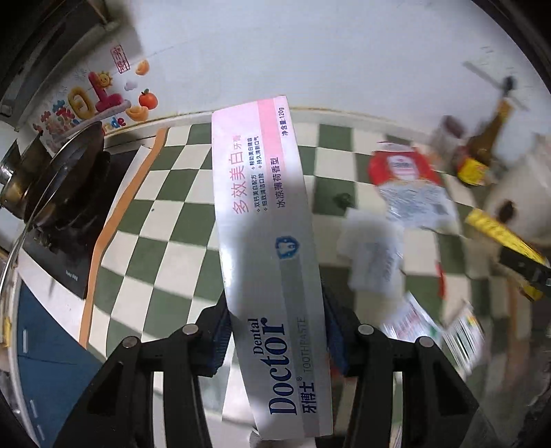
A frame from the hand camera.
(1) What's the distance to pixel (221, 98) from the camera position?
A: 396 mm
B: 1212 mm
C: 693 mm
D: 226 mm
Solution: A: 396 mm
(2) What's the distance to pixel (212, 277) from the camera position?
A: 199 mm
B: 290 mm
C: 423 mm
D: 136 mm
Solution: B: 290 mm
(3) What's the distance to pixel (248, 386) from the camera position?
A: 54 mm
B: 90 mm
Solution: B: 90 mm
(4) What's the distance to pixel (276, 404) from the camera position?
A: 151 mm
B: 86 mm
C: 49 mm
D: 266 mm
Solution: B: 86 mm
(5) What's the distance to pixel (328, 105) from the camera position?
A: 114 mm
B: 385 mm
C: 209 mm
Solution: B: 385 mm
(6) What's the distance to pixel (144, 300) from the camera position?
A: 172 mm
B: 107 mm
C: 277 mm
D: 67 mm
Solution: C: 277 mm
